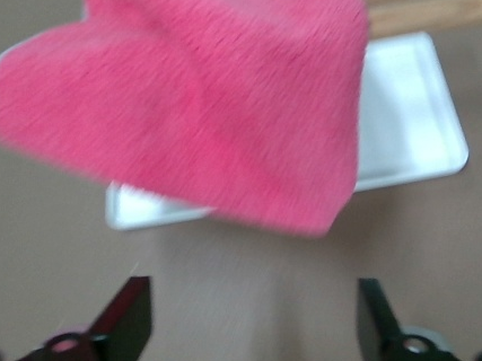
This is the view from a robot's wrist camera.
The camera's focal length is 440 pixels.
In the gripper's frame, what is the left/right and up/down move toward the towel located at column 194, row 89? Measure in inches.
left by 0.9, then up by 3.0
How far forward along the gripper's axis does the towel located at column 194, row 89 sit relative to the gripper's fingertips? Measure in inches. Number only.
0.4
